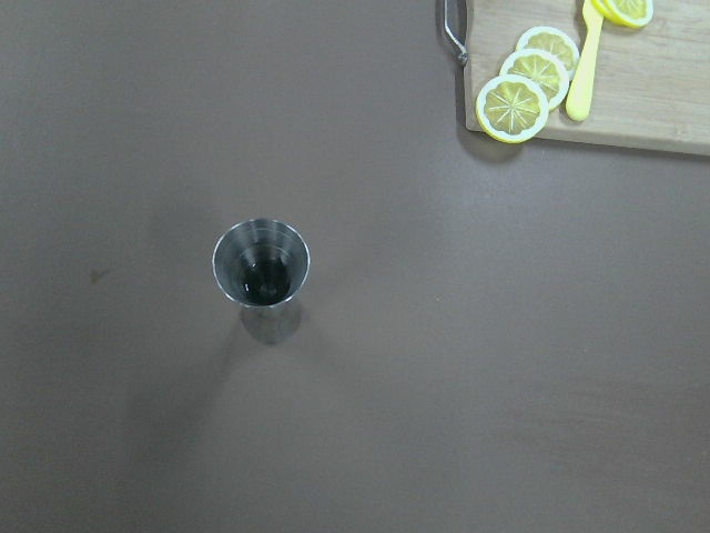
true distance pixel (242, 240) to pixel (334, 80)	216 millimeters
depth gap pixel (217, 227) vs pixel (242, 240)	108 millimeters
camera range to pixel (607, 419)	373 millimeters
